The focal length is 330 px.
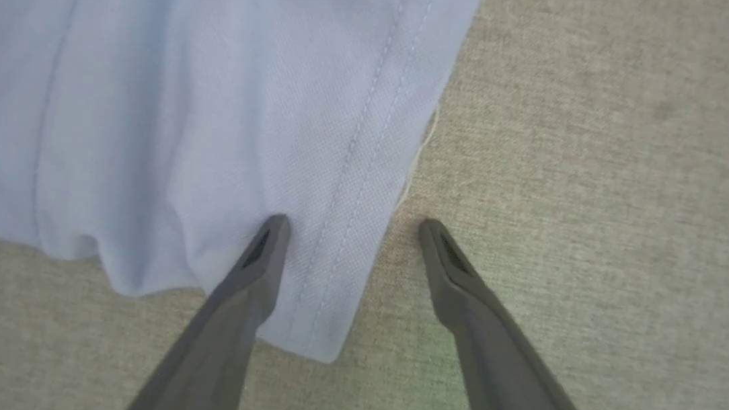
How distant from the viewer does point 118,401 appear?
10.3cm

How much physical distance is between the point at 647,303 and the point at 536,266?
38mm

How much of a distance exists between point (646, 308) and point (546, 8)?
0.102 meters

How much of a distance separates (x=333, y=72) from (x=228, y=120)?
0.035 m

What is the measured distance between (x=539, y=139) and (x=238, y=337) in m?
0.104

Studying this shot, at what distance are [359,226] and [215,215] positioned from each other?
4.4cm

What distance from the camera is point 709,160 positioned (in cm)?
11.1

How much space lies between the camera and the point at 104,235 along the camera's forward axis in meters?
0.094

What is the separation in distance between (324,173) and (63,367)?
109 millimetres

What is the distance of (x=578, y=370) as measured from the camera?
11.0 centimetres

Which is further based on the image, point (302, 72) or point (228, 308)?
point (302, 72)

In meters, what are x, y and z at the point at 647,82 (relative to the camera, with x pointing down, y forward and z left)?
(-0.040, 0.110, -0.092)

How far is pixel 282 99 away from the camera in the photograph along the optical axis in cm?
9.9

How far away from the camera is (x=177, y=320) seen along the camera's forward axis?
10.3 cm

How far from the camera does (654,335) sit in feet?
0.365

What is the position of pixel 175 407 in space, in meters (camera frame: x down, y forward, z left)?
(0.033, 0.052, 0.031)

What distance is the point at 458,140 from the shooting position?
0.107 m

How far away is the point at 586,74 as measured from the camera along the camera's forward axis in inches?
4.28

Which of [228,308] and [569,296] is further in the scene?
[569,296]

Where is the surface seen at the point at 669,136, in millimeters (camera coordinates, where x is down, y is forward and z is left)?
(-22, 110, -99)
